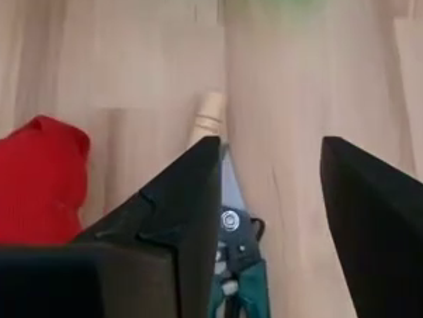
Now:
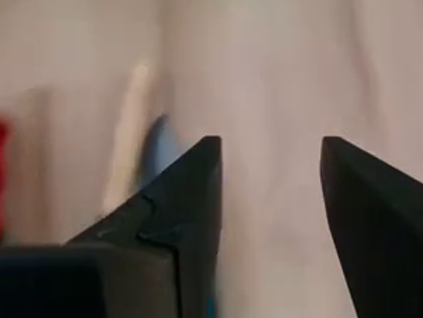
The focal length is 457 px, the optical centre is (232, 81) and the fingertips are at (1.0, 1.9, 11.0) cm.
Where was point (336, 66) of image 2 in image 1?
[378, 112]
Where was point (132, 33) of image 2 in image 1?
[200, 67]
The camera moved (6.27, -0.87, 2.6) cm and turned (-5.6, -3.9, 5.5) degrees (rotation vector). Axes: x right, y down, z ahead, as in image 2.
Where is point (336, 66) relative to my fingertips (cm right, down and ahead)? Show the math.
Same point in image 1: (378, 112)
Lens distortion: small
With the camera's turn undone = (378, 112) rotated by (5.6, 3.9, -5.5) degrees = (413, 52)
Disparity in x = 413 - 336 = 77 px
Pixels from centre = 413 - 232 = 181 px
Depth = (focal length × move right - pixels from centre × move ahead) / disparity = (457 × 6.27 - 181 × 2.6) / 77 = (2865.39 - 470.6) / 77 = 2394.79 / 77 = 31.1 cm
Right of the camera = (x - centre x) × depth / focal length = (336 - 232) × 31.1 / 457 = 7.1 cm
Down from the camera = (y - centre y) × depth / focal length = (66 - 81) × 31.1 / 457 = -1.0 cm
From the fingertips = (right, down, depth) - fingertips = (7.1, -1.0, 31.1) - (1.0, 1.9, 11.0) = (6.1, -2.9, 20.1) cm
Would closing now pinch that exact spot? no
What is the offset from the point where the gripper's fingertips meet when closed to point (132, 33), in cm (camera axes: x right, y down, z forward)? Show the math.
Same point in image 1: (200, 67)
Lens distortion: small
With the camera's turn undone = (200, 67) rotated by (5.6, 3.9, -5.5) degrees = (228, 24)
Disparity in x = 228 - 132 = 96 px
Pixels from centre = 228 - 232 = -4 px
Depth = (focal length × move right - pixels from centre × move ahead) / disparity = (457 × 6.27 - (-4) × 2.6) / 96 = (2865.39 - (-10.4)) / 96 = 2875.79 / 96 = 30.0 cm
Right of the camera = (x - centre x) × depth / focal length = (132 - 232) × 30.0 / 457 = -6.6 cm
Down from the camera = (y - centre y) × depth / focal length = (33 - 81) × 30.0 / 457 = -3.2 cm
From the fingertips = (right, down, depth) - fingertips = (-6.6, -3.2, 30.0) - (1.0, 1.9, 11.0) = (-7.6, -5.1, 19.0) cm
Would closing now pinch that exact spot? no
